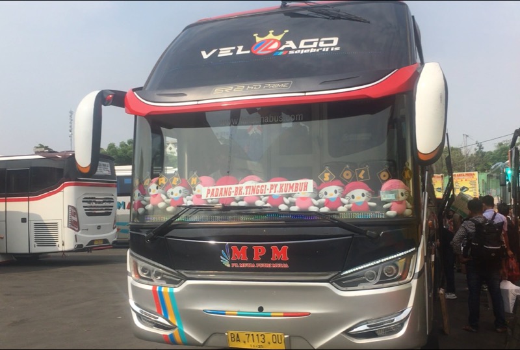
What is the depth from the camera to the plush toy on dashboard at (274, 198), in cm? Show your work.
Opposite edges: (281, 177), (281, 210)
Actual size across the view ~ 25.9 cm
Size in pixels = 210 - 177 = 33 px
Focal length ~ 520 px
Depth = focal length * actual size / size in pixels = 520 * 25.9 / 33 = 408.1 cm
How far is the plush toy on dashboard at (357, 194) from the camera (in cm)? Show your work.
Opposite edges: (343, 195), (372, 195)
Actual size across the view ~ 22.2 cm
Size in pixels = 372 - 343 = 29 px
Depth = focal length * actual size / size in pixels = 520 * 22.2 / 29 = 398.1 cm
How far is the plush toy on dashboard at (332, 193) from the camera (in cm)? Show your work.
Opposite edges: (333, 180), (333, 211)
Actual size across the view ~ 24.0 cm
Size in pixels = 211 - 180 = 31 px
Depth = focal length * actual size / size in pixels = 520 * 24.0 / 31 = 402.6 cm
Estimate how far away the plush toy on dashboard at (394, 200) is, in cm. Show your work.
Opposite edges: (394, 179), (394, 217)
Actual size across the view ~ 28.8 cm
Size in pixels = 217 - 179 = 38 px
Depth = focal length * actual size / size in pixels = 520 * 28.8 / 38 = 394.1 cm
